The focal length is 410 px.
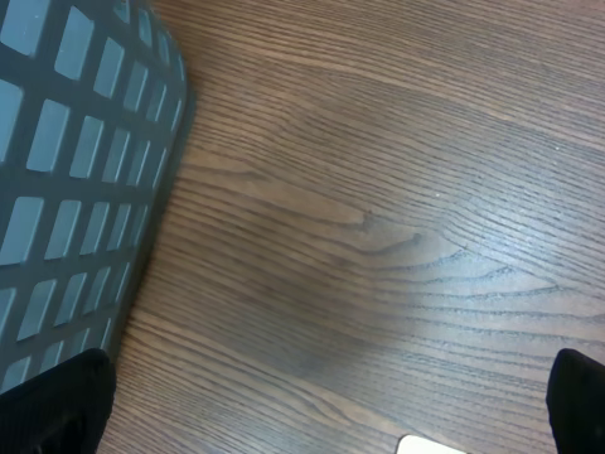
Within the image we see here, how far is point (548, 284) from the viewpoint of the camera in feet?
0.84

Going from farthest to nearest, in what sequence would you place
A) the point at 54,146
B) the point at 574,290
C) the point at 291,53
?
1. the point at 291,53
2. the point at 574,290
3. the point at 54,146

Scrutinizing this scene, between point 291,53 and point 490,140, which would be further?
point 291,53

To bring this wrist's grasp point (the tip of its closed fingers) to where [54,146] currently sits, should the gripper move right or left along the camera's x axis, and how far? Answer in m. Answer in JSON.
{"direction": "left", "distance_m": 0.097}

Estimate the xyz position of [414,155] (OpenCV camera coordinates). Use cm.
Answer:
(7.5, -4.8, 27.2)

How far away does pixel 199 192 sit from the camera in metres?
0.30

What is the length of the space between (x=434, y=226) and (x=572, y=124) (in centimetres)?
11.1

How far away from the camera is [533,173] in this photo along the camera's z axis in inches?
10.17

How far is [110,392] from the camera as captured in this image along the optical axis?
0.318 feet

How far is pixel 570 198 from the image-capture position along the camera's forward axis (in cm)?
25.4

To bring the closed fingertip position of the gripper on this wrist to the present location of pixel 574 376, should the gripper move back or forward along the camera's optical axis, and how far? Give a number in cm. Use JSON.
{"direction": "back", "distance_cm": 1.8}

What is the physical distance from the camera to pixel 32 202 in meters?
0.16

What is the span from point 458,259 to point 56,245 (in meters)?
0.23

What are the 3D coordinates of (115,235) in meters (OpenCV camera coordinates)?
(-0.100, 0.004, 0.225)

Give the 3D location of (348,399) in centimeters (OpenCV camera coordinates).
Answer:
(3.2, 11.7, 27.6)

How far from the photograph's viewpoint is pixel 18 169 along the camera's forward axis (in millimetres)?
145

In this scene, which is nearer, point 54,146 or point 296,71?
point 54,146

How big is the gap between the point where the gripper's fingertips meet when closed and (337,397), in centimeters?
20.1

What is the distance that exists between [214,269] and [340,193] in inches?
4.09

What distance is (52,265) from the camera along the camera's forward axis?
18.0cm

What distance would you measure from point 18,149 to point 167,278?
0.17 meters

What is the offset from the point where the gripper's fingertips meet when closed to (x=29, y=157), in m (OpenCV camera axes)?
(-0.100, -0.059, 0.053)

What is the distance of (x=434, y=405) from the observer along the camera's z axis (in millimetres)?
266

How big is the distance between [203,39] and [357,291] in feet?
0.69

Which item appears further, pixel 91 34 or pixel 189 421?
pixel 189 421

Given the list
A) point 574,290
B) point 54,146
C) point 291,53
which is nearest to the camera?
point 54,146
